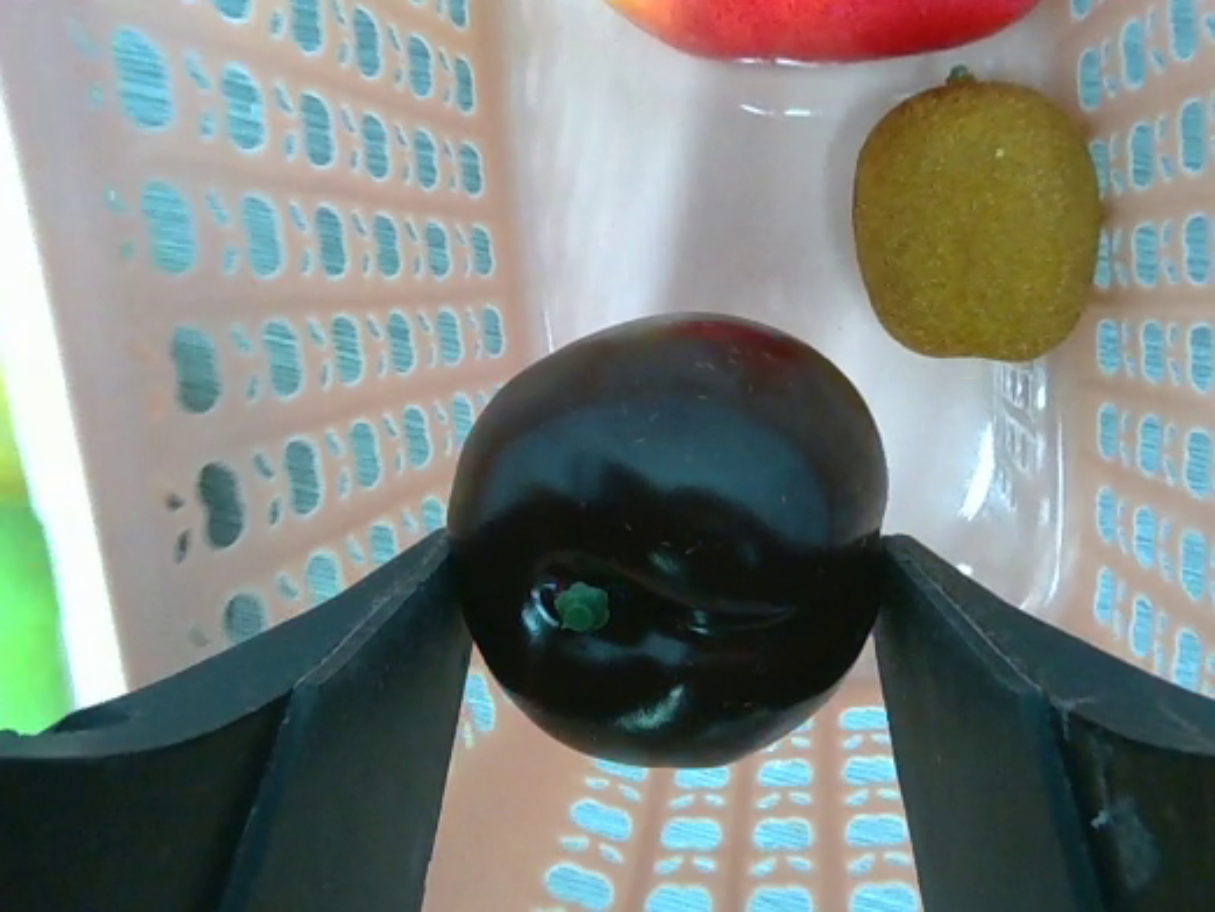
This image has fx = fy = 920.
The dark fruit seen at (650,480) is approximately 61 millimetres in width.
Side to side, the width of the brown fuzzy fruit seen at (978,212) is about 58 millimetres.
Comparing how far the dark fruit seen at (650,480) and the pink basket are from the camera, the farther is the pink basket.
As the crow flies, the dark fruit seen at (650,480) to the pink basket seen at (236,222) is 92 millimetres.
